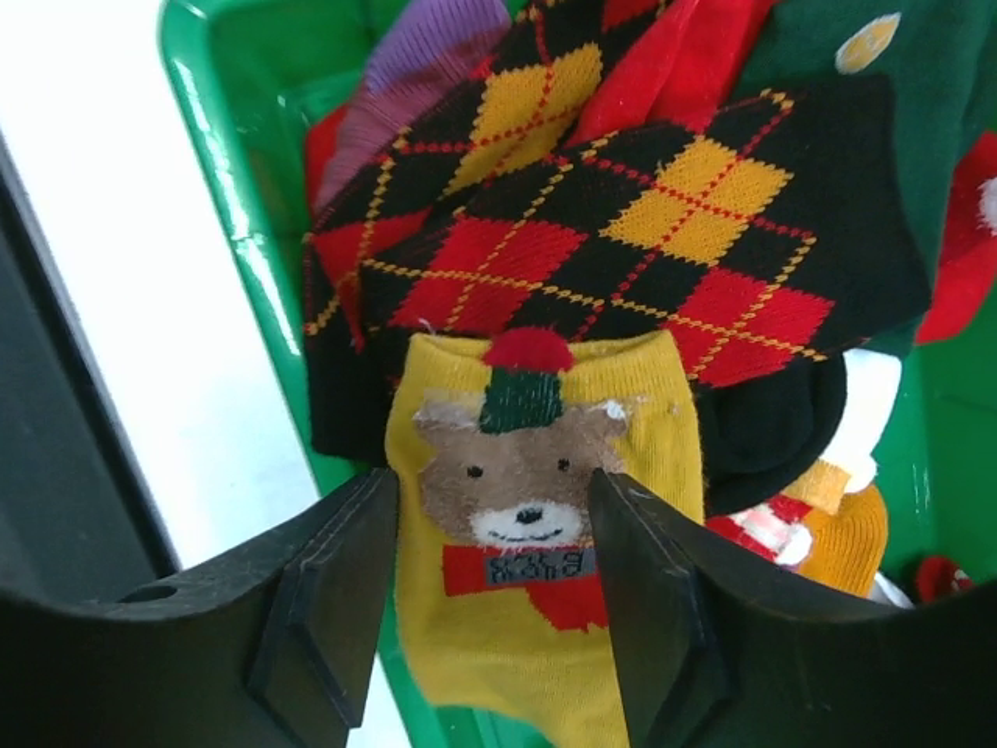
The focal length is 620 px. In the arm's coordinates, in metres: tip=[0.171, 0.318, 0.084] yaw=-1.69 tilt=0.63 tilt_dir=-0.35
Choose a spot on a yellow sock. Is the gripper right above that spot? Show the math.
Yellow sock: at (496, 443)
Spot straight below the gripper: (483, 449)
Error right in the image ~ 0.002 m
Error up in the image ~ 0.004 m
Image right, in the arm's axes = (cos(yaw), sin(yaw)) = (cos(-1.69), sin(-1.69)) = (-0.119, -0.993)
Image up, in the arm's axes = (-sin(yaw), cos(yaw)) = (0.993, -0.119)
Move = error right * image right + error up * image up = 0.002 * (-0.119, -0.993) + 0.004 * (0.993, -0.119) = (0.004, -0.002) m
Goal = tip + move = (0.171, 0.318) + (0.004, -0.002) = (0.175, 0.316) m
Distance to move = sqrt(0.004**2 + (-0.002)**2) = 0.004 m
Lined up (within 0.02 m)? 0.004 < 0.02, so yes
